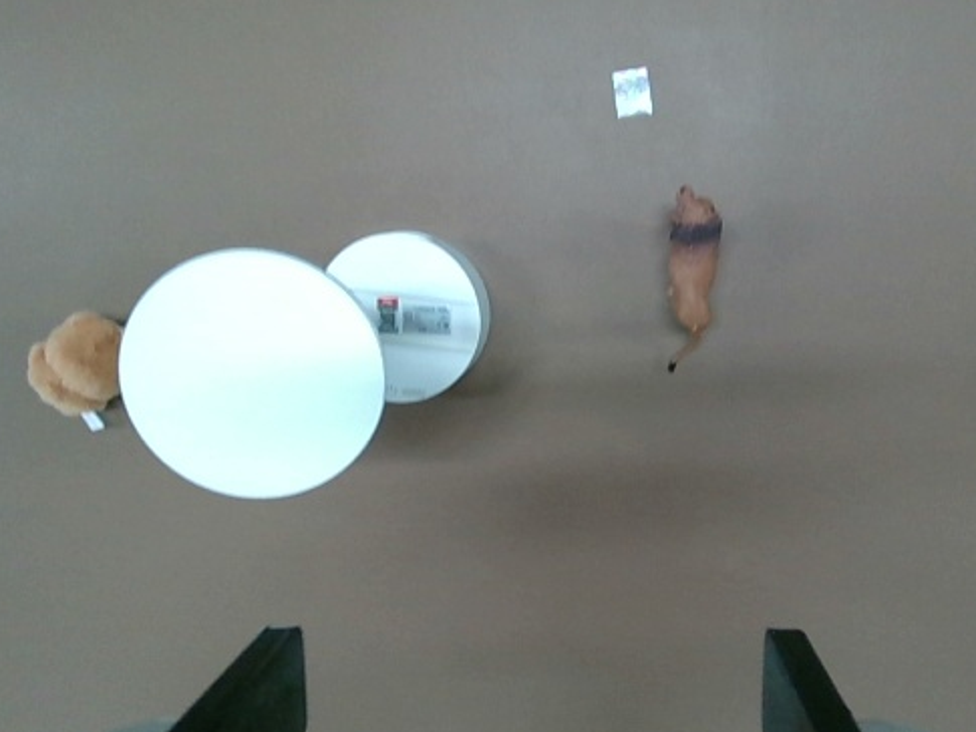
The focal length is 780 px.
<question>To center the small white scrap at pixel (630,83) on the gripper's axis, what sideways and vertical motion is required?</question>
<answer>right: 4.0 cm, up: 21.3 cm</answer>
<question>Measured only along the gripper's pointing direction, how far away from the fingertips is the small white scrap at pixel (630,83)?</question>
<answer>38.8 cm</answer>
